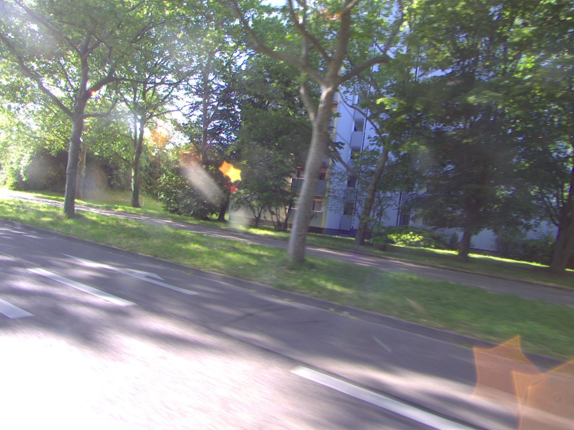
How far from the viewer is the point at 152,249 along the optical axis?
10.6 m

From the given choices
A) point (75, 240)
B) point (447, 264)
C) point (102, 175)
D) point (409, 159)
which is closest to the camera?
point (75, 240)

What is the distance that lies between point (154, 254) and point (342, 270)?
210 inches

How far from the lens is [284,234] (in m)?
19.0

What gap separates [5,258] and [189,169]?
1869 centimetres

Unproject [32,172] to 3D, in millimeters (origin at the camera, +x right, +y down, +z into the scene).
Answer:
(-27922, -4540, 38471)

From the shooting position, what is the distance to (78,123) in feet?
50.9

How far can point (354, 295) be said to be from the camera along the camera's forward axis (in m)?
7.47

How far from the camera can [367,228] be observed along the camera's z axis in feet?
60.7

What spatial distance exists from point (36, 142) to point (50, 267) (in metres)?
34.1

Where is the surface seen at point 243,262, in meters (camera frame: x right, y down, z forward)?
(-1.18, 1.25, 9.52)

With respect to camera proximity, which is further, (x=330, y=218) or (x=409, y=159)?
(x=330, y=218)

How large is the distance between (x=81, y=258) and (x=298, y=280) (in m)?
5.60

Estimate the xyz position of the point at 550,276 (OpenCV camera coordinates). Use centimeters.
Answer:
(1126, 255, 1533)

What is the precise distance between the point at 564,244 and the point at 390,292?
14.6 meters

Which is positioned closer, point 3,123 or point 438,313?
point 438,313

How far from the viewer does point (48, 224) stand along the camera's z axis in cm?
1409

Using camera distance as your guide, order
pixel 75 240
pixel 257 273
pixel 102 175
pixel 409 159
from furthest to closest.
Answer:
1. pixel 102 175
2. pixel 409 159
3. pixel 75 240
4. pixel 257 273

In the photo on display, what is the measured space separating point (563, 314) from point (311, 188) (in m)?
6.03

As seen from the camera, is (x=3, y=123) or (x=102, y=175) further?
(x=102, y=175)

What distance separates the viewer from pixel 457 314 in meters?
6.76

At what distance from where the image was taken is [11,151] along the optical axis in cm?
3713

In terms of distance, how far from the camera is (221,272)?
8615 mm
